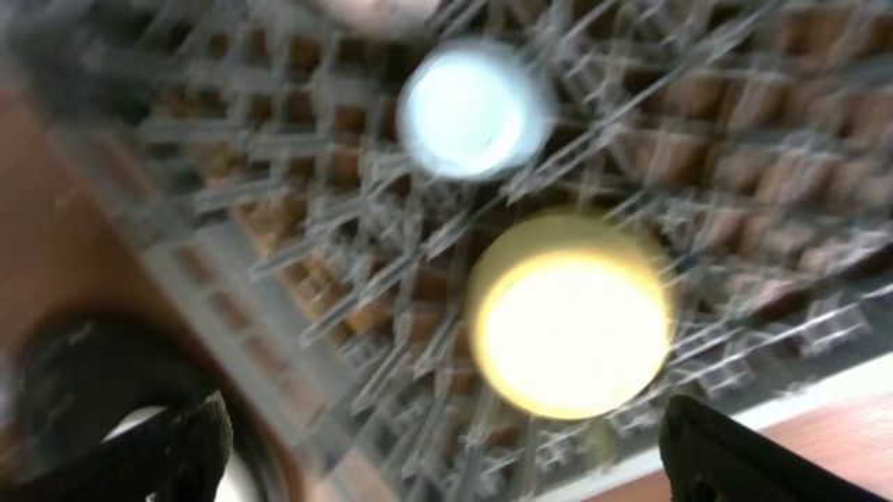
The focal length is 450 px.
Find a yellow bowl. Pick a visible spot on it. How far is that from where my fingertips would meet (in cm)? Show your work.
Where the fingertips would meet: pixel (441, 415), depth ≈ 9.5 cm
Yellow bowl: pixel (568, 308), depth ≈ 23.2 cm
Ahead = object depth − fingertip depth = 23.2 − 9.5 = 13.7 cm
Right of the fingertips ≈ 6.5 cm
Down from the fingertips ≈ -0.4 cm
Distance = √(ahead² + right² + down²) = √(13.7² + 6.5² + (-0.4)²) = 15.2 cm
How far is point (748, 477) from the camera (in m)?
0.069
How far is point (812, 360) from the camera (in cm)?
28.2
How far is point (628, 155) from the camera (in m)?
0.285
